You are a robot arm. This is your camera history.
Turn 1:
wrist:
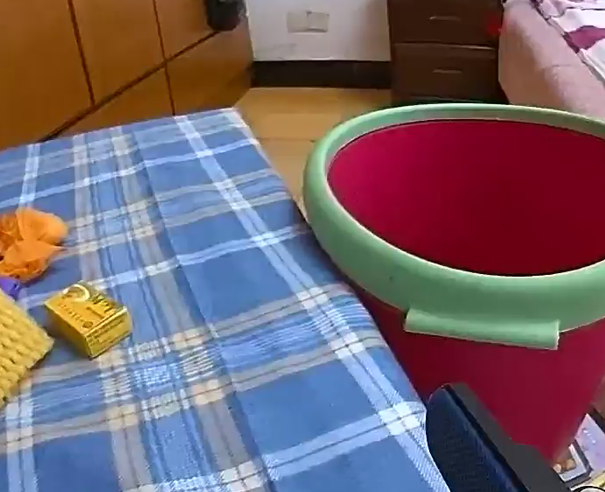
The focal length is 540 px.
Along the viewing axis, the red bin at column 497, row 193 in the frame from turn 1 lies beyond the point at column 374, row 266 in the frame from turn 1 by 17 centimetres.
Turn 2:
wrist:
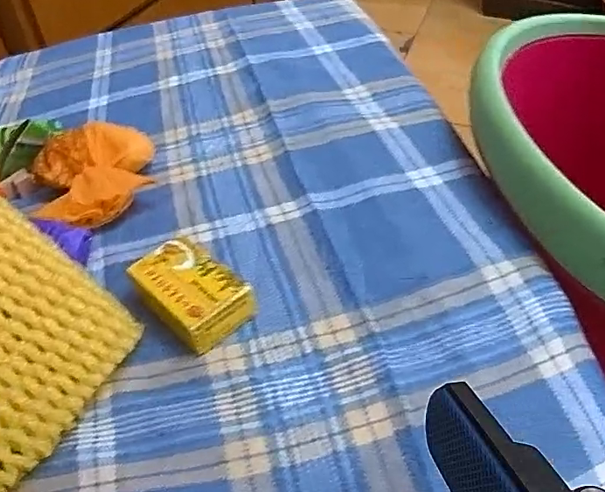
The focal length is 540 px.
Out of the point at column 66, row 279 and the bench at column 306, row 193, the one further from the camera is the bench at column 306, row 193.
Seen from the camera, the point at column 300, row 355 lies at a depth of 18 centimetres.
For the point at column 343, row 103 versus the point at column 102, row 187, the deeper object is the point at column 343, row 103.
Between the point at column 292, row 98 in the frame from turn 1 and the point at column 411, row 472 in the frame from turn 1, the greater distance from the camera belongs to the point at column 292, row 98 in the frame from turn 1.
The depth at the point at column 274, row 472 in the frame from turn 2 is 15 centimetres.
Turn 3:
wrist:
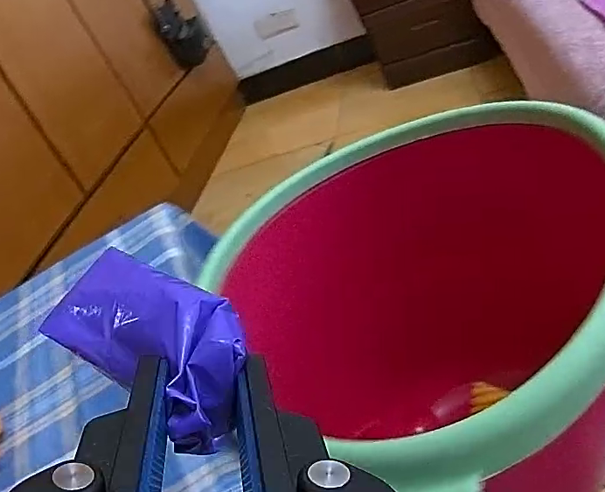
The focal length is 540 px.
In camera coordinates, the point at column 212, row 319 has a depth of 12 centimetres.
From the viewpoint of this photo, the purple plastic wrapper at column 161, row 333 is 12 centimetres away.
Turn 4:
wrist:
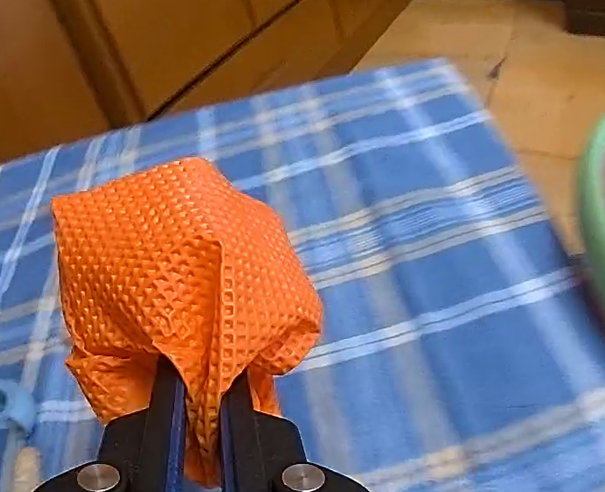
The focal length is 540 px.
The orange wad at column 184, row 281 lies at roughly 11 centimetres from the camera.
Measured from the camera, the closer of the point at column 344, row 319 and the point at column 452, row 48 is the point at column 344, row 319.
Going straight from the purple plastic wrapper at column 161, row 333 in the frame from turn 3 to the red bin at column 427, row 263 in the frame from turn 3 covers 31 centimetres.
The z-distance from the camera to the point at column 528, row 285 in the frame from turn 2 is 19 centimetres.
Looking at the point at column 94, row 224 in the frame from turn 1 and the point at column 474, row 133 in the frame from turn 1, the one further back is the point at column 474, row 133 in the frame from turn 1.
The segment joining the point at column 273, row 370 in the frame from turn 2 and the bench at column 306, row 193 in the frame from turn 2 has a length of 9 centimetres.
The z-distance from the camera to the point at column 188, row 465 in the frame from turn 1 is 20 centimetres.
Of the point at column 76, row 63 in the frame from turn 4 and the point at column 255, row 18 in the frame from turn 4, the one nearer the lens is the point at column 76, row 63 in the frame from turn 4.
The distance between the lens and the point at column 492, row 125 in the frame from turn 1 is 42 centimetres.
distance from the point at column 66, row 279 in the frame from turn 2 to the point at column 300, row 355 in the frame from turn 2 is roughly 8 centimetres
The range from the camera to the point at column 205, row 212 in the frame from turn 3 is 173 centimetres.
